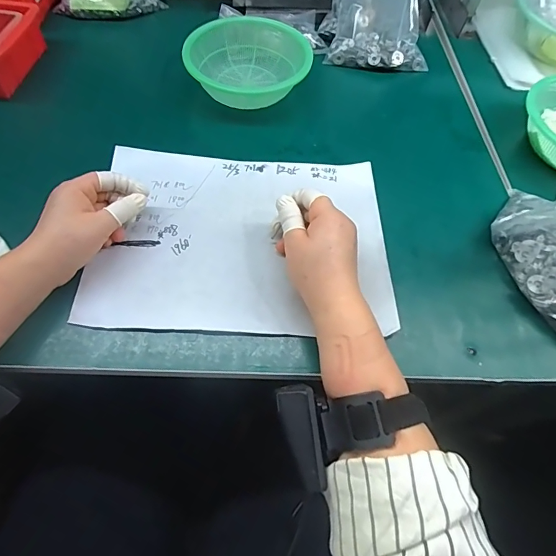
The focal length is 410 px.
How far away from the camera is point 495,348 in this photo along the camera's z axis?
0.383 metres

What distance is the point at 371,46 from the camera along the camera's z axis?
1.798 feet

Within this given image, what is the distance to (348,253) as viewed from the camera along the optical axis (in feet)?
1.130

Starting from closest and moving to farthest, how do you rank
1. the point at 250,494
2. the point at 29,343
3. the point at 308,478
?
the point at 308,478 → the point at 29,343 → the point at 250,494

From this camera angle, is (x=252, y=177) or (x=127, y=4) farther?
(x=127, y=4)

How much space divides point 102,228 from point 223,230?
12.0 centimetres

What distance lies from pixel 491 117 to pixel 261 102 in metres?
0.322

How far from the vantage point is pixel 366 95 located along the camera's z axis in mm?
540

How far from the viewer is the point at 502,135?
548 mm

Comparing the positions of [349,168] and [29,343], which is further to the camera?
[349,168]

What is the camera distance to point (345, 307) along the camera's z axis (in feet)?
1.075

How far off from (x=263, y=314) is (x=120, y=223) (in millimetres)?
157

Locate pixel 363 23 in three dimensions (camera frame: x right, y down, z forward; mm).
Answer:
(124, -371, 552)

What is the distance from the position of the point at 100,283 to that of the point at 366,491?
275mm

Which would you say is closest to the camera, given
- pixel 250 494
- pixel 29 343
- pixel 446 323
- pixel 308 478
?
pixel 308 478

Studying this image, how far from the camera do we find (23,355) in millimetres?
348

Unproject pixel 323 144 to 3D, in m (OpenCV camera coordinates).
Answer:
(0.055, -0.167, 0.487)

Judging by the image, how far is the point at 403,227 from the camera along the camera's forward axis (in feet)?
1.412

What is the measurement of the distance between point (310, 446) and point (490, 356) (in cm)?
18.2

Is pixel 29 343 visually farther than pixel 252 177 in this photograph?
No

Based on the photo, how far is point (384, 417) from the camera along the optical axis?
30.1 centimetres

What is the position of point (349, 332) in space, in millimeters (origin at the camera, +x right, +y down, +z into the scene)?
(53, 39, 322)

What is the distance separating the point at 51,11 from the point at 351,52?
0.478 metres
